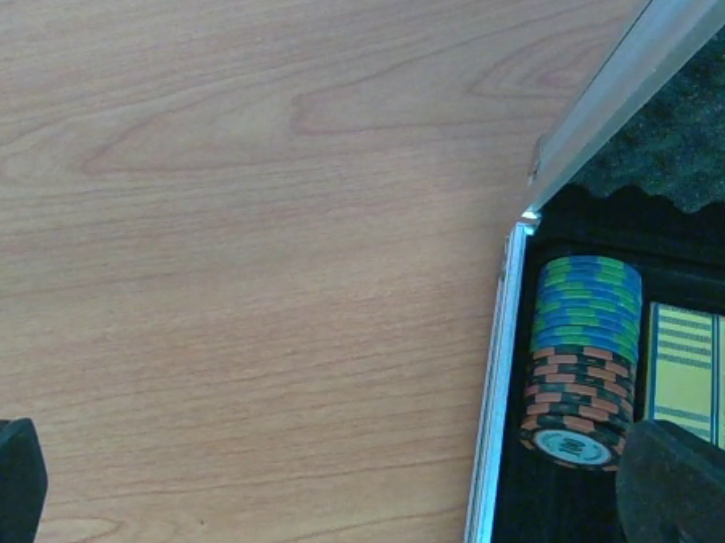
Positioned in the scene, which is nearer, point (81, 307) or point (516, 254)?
point (516, 254)

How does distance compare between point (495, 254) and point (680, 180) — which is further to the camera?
point (495, 254)

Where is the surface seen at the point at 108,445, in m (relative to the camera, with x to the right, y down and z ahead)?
(-0.108, 0.074, 0.265)

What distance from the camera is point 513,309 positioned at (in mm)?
251

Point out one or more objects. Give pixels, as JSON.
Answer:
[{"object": "case lid", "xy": [655, 37]}]

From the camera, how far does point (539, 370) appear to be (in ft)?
0.79

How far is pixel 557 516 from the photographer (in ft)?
0.83

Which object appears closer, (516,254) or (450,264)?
(516,254)

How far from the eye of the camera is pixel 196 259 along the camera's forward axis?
29.0cm

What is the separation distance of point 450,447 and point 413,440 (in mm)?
15

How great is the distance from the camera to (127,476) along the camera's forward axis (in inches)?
10.29

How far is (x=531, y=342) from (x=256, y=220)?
135 mm

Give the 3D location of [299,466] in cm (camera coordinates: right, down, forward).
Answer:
(-2.6, 8.0, 26.3)

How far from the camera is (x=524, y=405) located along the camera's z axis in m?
0.24

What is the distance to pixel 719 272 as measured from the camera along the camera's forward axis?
257 mm

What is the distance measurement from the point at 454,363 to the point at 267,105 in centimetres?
15.7

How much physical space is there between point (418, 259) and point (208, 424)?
118 mm

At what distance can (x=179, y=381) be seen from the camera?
27.3 centimetres
